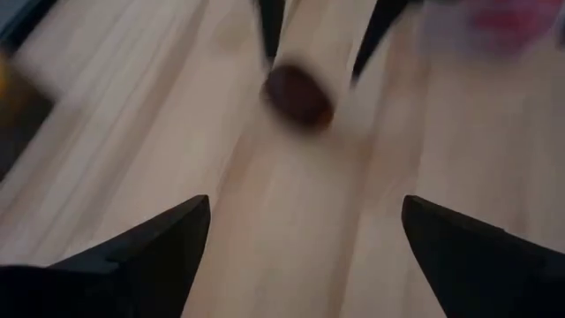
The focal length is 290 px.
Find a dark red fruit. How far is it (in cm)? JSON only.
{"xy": [298, 100], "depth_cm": 28.6}
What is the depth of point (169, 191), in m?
0.308
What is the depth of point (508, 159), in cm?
28.2
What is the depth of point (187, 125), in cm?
33.9
